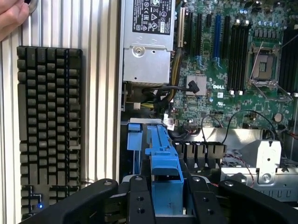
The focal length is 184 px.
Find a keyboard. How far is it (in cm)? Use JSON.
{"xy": [49, 126], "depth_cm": 37.4}
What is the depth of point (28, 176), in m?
0.384
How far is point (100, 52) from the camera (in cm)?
40.1
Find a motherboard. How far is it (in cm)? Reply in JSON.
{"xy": [232, 70], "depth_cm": 41.0}
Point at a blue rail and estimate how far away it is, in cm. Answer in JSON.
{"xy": [164, 161], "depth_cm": 12.6}
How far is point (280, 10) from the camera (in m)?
0.407
